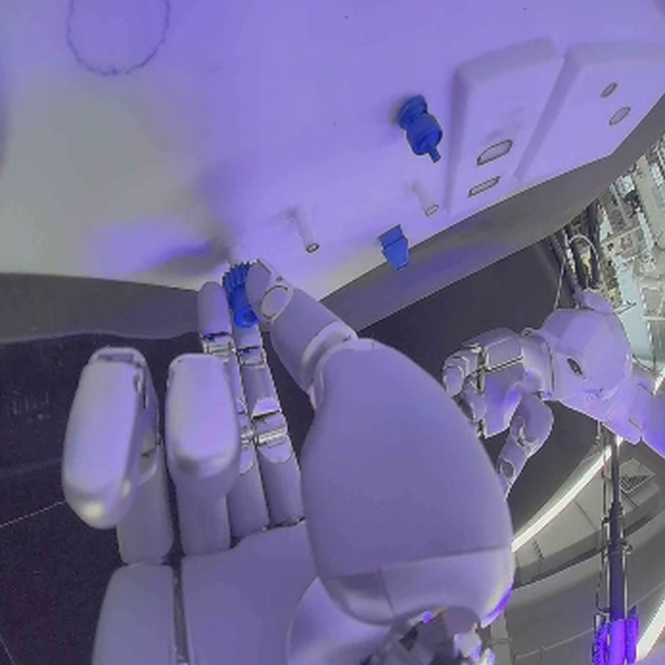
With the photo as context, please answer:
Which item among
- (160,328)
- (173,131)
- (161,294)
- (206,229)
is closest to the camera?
(173,131)

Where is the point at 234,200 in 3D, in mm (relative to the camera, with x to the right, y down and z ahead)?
(-42, -47, 104)

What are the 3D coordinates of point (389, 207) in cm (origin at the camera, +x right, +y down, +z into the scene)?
(3.9, -6.8, 16.7)

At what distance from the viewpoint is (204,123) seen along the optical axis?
6.6 cm

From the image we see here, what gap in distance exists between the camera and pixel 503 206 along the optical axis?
0.231 metres

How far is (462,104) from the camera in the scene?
0.090 m

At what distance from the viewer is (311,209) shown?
5.37 inches

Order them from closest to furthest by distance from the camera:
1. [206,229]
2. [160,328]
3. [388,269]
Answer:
[206,229] → [160,328] → [388,269]

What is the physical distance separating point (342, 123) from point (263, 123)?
0.103 feet

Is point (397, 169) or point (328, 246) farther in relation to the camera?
point (328, 246)

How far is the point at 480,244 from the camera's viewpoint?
351 mm

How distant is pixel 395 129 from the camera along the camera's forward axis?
103 millimetres

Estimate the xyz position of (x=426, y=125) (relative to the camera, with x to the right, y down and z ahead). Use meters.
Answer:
(0.038, -0.067, 0.090)

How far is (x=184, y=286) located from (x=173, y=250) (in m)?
0.037

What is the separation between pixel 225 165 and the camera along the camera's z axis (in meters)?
0.085

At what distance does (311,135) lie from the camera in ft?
0.298

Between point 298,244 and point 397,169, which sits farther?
point 298,244

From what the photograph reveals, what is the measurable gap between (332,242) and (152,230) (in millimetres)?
118

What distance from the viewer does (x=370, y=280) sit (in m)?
0.316

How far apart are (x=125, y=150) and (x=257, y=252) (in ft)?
0.311

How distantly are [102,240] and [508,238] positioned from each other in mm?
517

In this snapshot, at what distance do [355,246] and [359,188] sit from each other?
68 mm

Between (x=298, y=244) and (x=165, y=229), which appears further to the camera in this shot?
(x=298, y=244)
